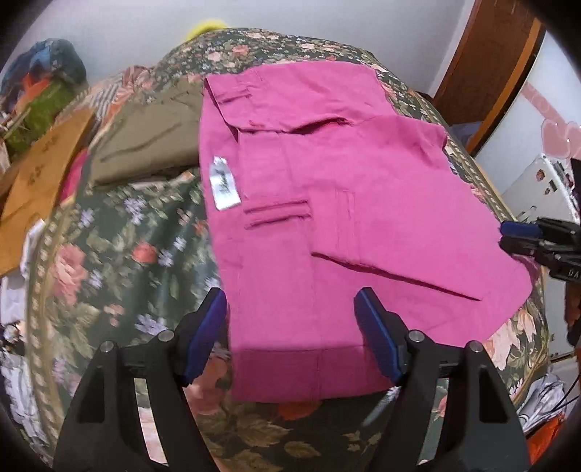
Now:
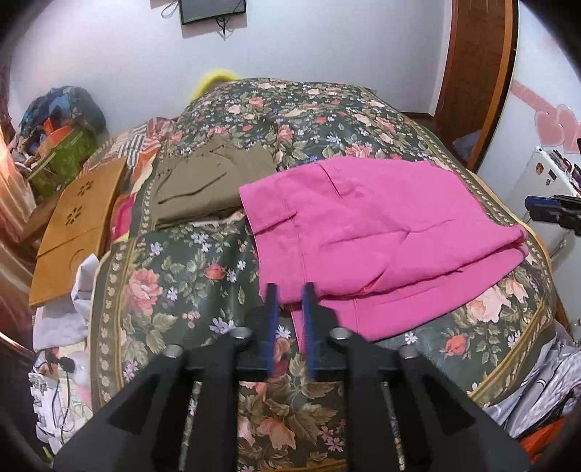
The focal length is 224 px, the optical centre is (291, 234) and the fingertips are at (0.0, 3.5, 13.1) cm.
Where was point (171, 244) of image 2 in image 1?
[103, 212]
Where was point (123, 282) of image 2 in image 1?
[51, 260]
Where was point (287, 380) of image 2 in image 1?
[220, 417]
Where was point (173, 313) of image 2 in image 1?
[95, 304]
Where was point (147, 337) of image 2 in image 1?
[71, 331]
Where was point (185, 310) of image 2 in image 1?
[106, 302]
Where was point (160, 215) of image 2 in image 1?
[98, 176]
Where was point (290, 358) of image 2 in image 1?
[226, 387]
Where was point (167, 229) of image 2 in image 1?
[104, 192]
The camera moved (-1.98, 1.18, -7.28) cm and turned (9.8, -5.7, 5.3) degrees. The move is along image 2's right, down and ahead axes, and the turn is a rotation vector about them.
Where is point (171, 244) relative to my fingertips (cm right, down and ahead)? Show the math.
Same point in image 1: (103, 212)
Lens distortion: too large to triangulate
Depth ≈ 25.6 cm
Right of the camera ≈ -15.3 cm
Down from the camera ≈ 1.3 cm
From the fingertips = (right, down, depth) − fingertips = (-15.3, 1.3, 25.6) − (0.0, 3.5, 13.1) = (-15.3, -2.2, 12.5) cm
Between the fingers? no
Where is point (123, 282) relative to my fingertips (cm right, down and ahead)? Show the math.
Same point in image 1: (51, 260)
Lens distortion: too large to triangulate
Depth ≈ 20.8 cm
Right of the camera ≈ -20.3 cm
Down from the camera ≈ 5.8 cm
From the fingertips = (right, down, depth) − fingertips = (-20.3, 5.8, 20.8) − (0.0, 3.5, 13.1) = (-20.3, 2.3, 7.7) cm
Between the fingers? no
